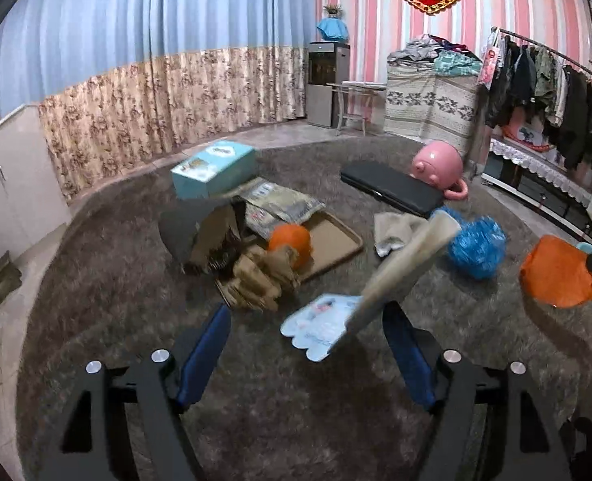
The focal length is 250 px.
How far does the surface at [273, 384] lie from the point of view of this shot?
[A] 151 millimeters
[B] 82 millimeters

A

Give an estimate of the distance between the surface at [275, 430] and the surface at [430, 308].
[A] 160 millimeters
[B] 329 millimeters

A

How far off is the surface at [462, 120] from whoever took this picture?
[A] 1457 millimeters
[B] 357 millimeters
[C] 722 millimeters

A

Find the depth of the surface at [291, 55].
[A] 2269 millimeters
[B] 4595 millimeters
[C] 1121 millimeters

A

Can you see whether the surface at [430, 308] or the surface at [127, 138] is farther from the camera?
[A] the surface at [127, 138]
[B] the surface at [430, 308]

A

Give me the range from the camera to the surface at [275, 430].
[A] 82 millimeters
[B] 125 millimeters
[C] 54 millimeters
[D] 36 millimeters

B

